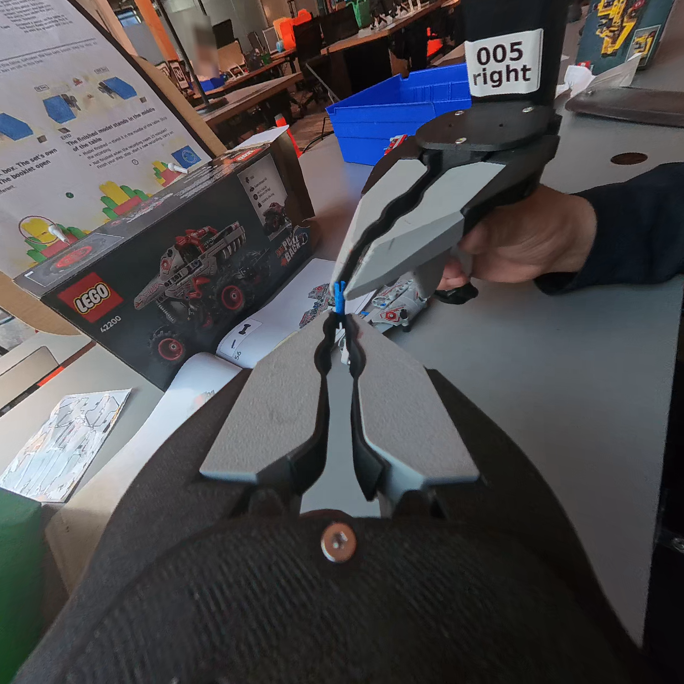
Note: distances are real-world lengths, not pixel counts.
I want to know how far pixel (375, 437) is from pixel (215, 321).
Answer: About 11.5 in.
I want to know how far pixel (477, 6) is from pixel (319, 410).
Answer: About 8.2 in.
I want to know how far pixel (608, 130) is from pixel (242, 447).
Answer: About 25.9 in.
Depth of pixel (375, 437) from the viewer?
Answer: About 2.9 in.
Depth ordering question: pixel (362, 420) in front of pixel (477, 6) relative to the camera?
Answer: Yes.
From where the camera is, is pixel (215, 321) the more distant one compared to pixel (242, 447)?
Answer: Yes.
